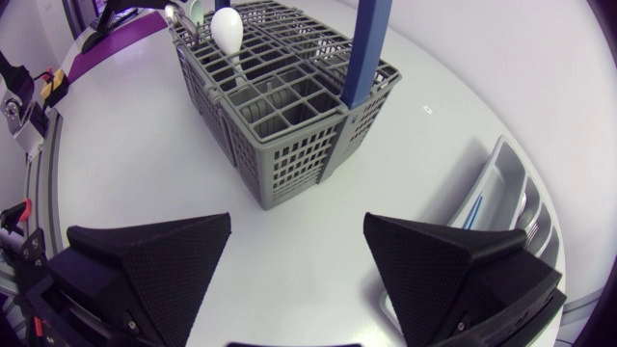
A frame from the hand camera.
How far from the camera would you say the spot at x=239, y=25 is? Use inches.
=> 5.9 in
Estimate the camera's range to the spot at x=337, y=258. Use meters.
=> 0.201 m
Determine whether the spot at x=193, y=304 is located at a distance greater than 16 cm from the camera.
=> no
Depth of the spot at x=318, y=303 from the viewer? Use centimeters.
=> 17.6 cm
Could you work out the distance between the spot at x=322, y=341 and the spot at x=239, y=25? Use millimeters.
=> 290 mm
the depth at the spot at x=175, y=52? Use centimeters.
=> 35.6 cm
